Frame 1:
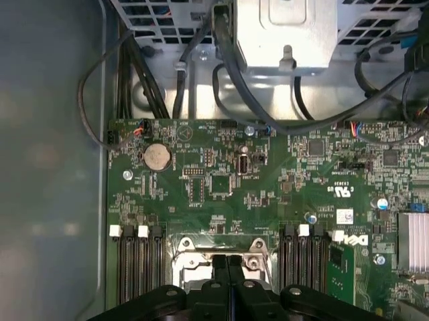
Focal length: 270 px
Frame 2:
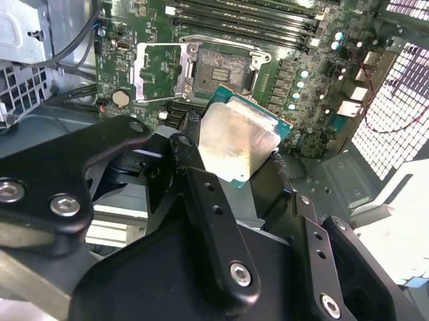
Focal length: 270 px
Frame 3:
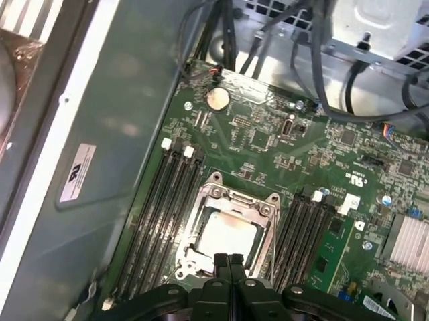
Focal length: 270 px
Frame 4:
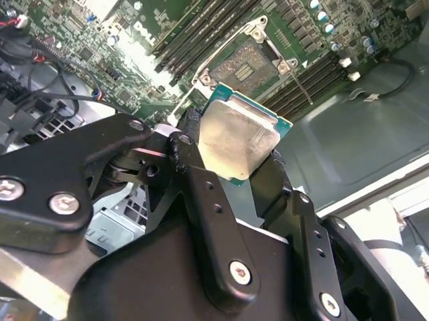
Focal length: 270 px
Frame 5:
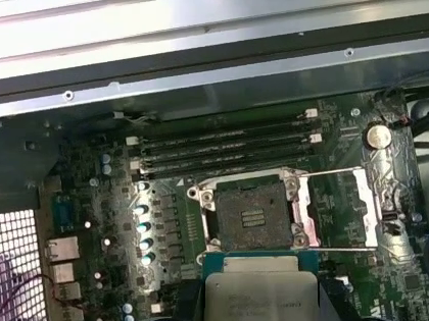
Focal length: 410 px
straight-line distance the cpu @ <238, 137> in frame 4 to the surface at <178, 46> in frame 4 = 7 in
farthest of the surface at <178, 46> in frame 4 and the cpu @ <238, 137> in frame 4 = the surface at <178, 46> in frame 4
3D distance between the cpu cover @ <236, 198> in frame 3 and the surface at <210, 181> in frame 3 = 1 in
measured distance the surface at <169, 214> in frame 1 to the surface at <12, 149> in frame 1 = 5 in
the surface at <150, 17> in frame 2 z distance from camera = 11 in
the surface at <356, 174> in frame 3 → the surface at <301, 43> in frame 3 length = 5 in
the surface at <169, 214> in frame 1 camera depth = 8 in
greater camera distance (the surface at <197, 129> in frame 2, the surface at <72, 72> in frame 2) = the surface at <72, 72> in frame 2
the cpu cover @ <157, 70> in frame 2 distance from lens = 12 in
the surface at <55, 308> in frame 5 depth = 13 in
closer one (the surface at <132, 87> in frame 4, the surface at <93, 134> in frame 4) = the surface at <93, 134> in frame 4
